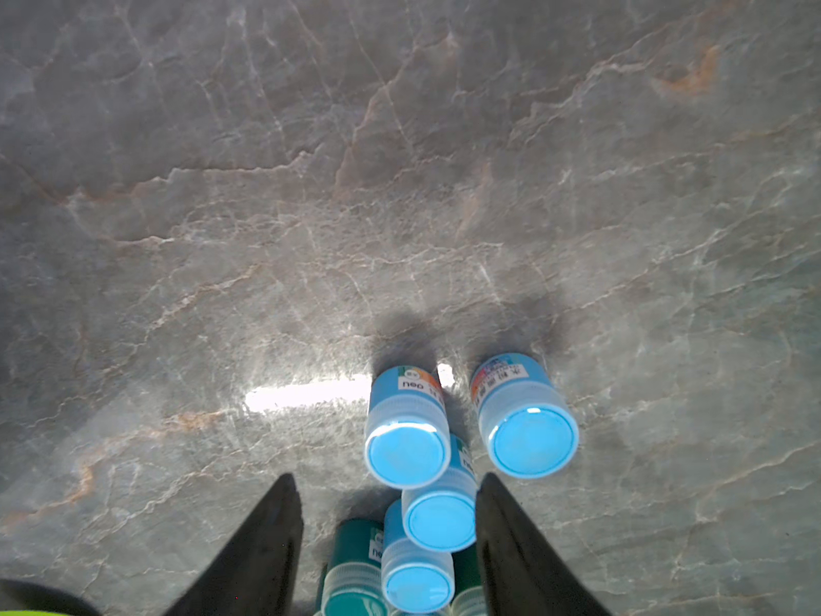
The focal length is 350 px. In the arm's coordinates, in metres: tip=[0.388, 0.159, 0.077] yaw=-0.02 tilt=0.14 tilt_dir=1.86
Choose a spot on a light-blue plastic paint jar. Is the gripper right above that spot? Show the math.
Light-blue plastic paint jar: at (527, 424)
Going straight down, the gripper lands at: (390, 407)
Error right in the picture ≈ 0.049 m
Error up in the picture ≈ -0.002 m
Picture right, in the arm's axes = (cos(yaw), sin(yaw)) = (cos(-0.02), sin(-0.02)) = (1.000, -0.020)
Picture up, in the arm's axes = (-sin(yaw), cos(yaw)) = (0.020, 1.000)
Move = error right * picture right + error up * picture up = 0.049 * (1.000, -0.020) + (-0.002) * (0.020, 1.000) = (0.049, -0.003) m
New position = tip + move = (0.388, 0.159) + (0.049, -0.003) = (0.437, 0.156) m
Distance to move = sqrt(0.049^2 + (-0.003)^2) = 0.049 m
Lined up (within 0.02 m)? 0.049 >= 0.02, so no
